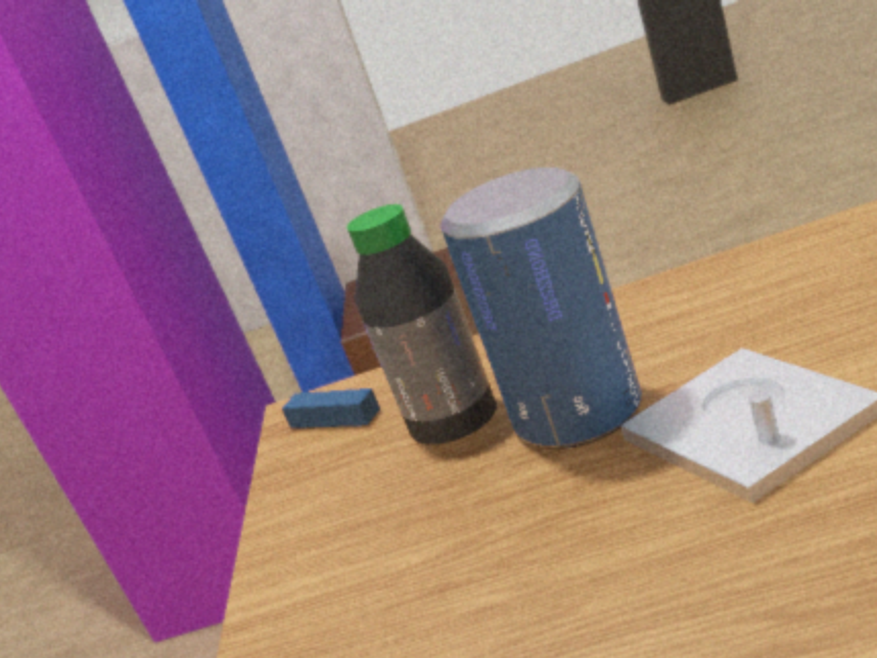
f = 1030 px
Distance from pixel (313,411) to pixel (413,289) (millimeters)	130
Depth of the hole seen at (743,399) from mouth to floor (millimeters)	3
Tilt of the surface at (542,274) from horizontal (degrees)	90
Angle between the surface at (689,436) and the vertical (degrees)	90
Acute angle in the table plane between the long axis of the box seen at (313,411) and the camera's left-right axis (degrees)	25
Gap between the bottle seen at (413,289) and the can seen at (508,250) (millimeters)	17
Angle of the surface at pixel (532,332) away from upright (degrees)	0
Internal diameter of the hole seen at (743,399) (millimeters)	36
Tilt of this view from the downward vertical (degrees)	66
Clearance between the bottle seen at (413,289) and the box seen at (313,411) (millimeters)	28
